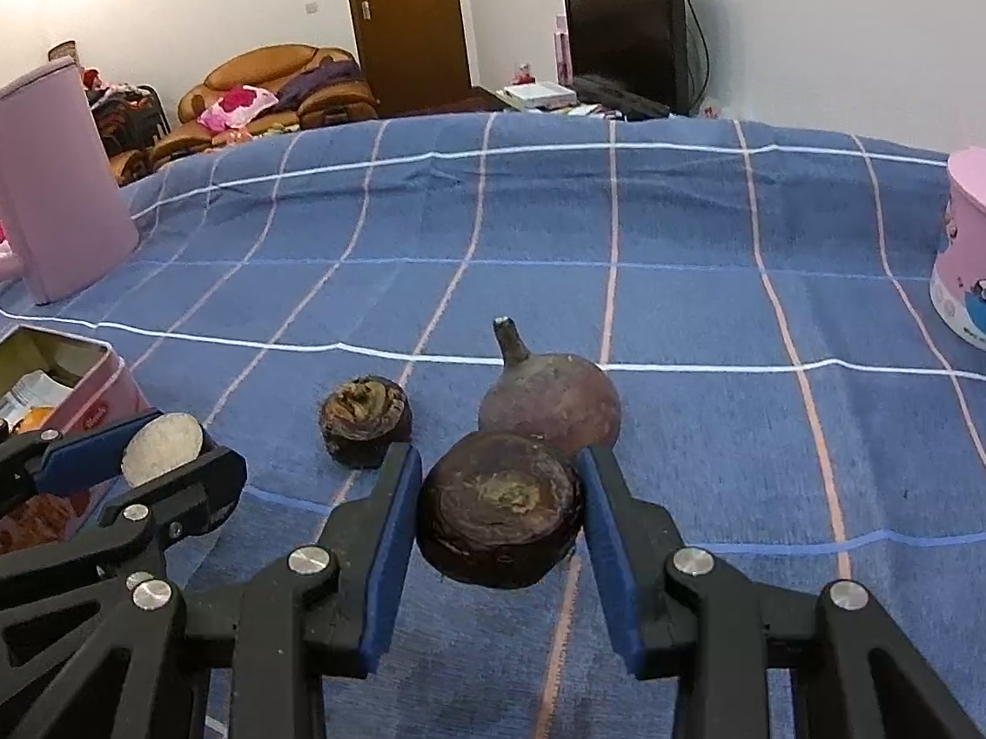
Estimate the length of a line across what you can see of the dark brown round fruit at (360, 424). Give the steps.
Real span ≈ 3.8 cm
Endpoints: (328, 451), (402, 390)
Apparent span = √((402 − 328)² + (451 − 390)²) = 96 px
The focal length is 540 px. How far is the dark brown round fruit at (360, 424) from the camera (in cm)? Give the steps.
Distance from the camera = focal length × real span / apparent span = 540 × 3.8 / 96 = 21.4 cm
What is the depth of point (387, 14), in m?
3.74
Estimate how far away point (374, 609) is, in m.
0.07
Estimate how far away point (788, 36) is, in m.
1.05
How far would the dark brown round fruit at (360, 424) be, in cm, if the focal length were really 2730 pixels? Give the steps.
Distance from the camera = focal length × real span / apparent span = 2730 × 3.8 / 96 = 108.1 cm
